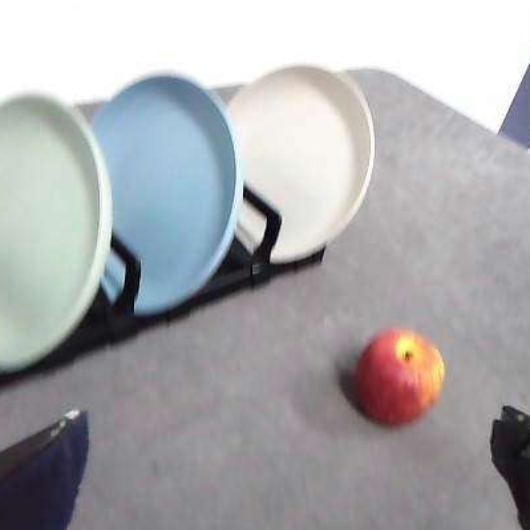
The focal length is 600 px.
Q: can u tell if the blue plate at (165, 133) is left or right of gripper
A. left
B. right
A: A. left
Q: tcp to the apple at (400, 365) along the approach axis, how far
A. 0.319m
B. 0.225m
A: A. 0.319m
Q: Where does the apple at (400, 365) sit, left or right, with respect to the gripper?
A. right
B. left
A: A. right
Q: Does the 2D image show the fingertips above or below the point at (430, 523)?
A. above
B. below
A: A. above
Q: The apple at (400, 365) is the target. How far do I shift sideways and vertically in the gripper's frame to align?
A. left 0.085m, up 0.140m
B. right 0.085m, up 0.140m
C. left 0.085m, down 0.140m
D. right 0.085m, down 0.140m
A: D. right 0.085m, down 0.140m
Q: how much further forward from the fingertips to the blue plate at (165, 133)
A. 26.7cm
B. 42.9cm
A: B. 42.9cm
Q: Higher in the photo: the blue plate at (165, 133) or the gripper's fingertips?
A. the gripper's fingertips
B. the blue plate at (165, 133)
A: B. the blue plate at (165, 133)
